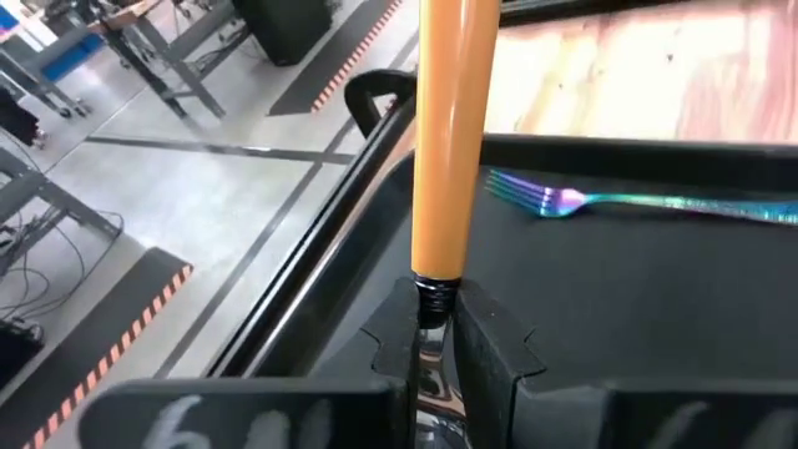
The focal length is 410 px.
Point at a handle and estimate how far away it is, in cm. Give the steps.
Location: (455, 139)
Edges: (415, 164), (478, 167)
Size in pixels = sqrt((478 - 415)^2 + (167 - 164)^2) = 63 px
Real size: about 1.5 cm
Distance = focal length * real size / size in pixels = 410 * 1.5 / 63 = 9.8 cm
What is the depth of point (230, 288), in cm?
174.6
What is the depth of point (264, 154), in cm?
239.9
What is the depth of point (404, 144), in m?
0.423
